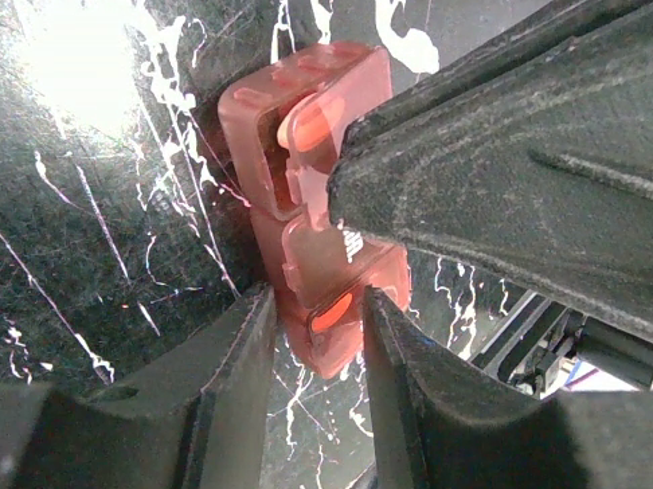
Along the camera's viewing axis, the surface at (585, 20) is 8.4 cm out.
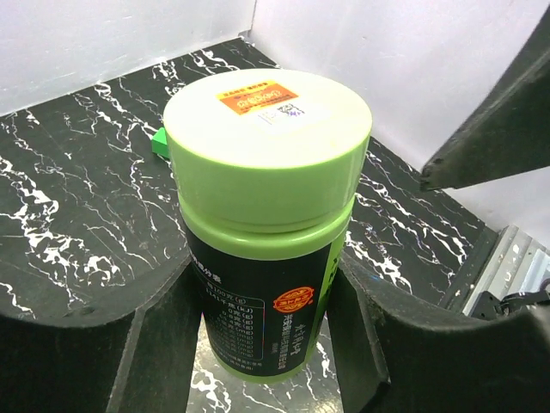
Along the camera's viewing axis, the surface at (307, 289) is 9.4 cm out.
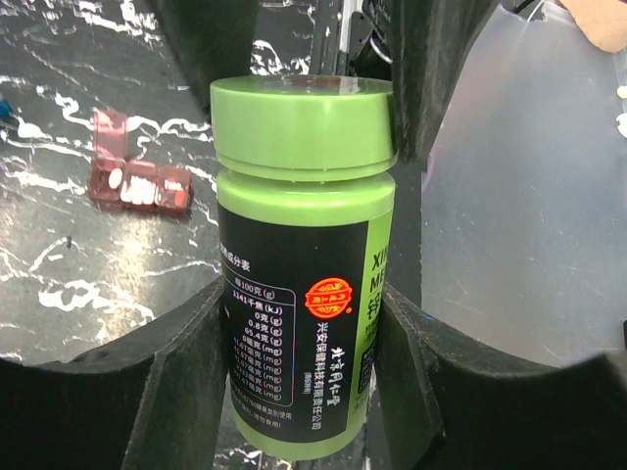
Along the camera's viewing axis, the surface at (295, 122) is 7.8 cm out.
